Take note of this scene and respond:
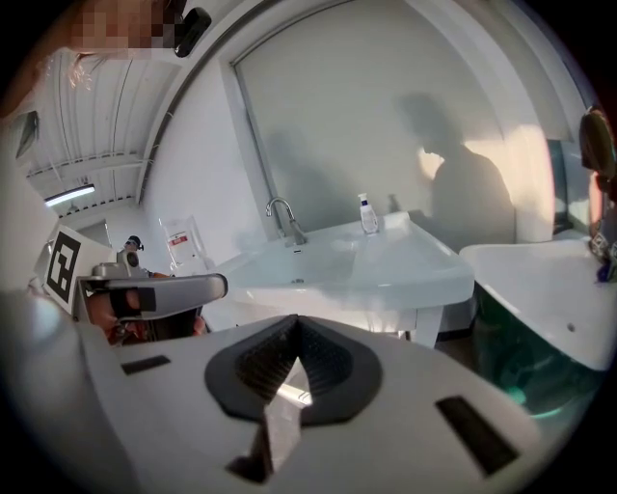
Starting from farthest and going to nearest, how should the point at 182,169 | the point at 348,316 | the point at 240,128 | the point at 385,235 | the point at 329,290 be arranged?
the point at 182,169 → the point at 240,128 → the point at 385,235 → the point at 348,316 → the point at 329,290

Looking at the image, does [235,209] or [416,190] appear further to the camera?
[235,209]

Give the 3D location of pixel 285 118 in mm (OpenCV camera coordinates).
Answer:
(-114, -765, 694)

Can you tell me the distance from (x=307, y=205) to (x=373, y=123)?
0.564m

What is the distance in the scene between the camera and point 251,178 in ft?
2.559

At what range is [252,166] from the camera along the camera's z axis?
79.1 cm

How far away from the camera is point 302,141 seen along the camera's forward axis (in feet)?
2.330

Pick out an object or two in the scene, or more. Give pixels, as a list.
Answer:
- sink (357, 266)

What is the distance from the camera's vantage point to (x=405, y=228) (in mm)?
461

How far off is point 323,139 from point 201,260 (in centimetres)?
144.0

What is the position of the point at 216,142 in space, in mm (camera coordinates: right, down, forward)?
(-607, -715, 775)

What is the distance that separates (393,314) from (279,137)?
3.264ft

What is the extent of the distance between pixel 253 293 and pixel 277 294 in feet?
0.244

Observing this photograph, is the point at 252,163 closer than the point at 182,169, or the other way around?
the point at 252,163

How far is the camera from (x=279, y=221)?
0.916m

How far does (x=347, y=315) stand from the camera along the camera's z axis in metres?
0.260

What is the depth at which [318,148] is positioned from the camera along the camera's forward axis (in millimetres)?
691

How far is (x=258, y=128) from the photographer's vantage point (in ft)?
2.550
